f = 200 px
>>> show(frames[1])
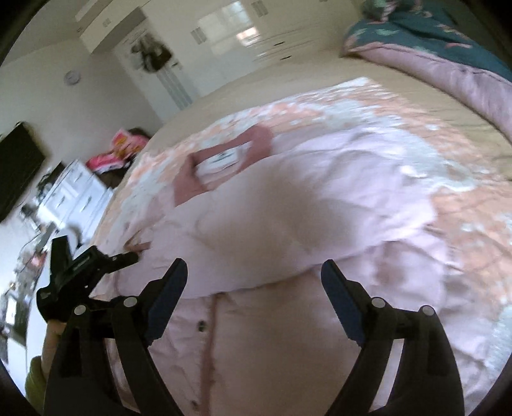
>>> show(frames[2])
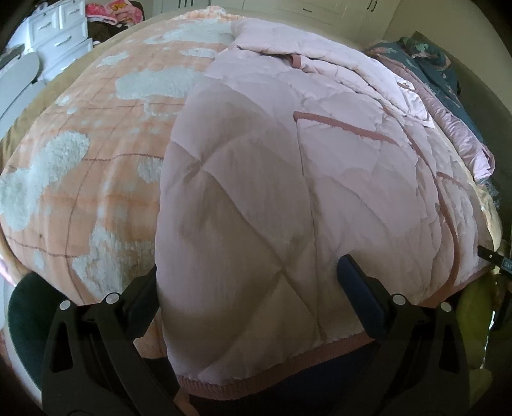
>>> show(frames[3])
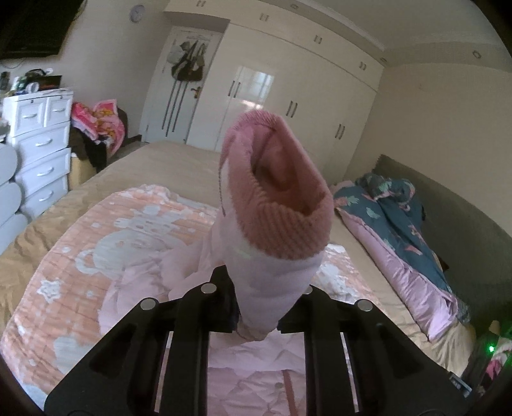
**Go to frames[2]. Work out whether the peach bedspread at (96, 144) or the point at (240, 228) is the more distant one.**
peach bedspread at (96, 144)

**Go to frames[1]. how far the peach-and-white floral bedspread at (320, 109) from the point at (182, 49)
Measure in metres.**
2.388

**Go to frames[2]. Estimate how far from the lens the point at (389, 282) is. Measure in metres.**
0.104

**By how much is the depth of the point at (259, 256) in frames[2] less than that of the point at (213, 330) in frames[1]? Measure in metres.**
0.085

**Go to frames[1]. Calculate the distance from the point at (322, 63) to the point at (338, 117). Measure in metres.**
0.770

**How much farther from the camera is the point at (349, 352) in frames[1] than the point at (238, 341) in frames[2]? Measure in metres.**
0.037

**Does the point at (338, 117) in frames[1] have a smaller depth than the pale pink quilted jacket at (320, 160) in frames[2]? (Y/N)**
N

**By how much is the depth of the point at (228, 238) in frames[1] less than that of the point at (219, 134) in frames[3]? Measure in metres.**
2.232

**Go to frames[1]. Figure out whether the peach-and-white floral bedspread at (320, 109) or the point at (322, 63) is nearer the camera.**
peach-and-white floral bedspread at (320, 109)

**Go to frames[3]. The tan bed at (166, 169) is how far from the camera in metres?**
0.963

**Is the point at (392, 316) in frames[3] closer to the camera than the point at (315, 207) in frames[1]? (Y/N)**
N

